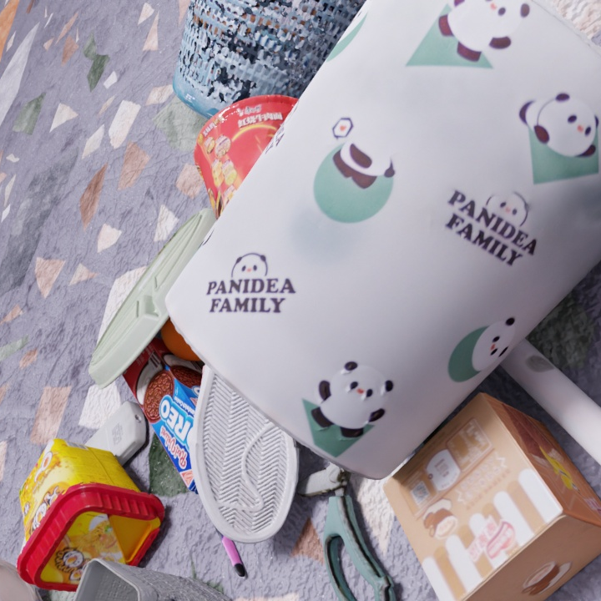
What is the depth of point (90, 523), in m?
0.701
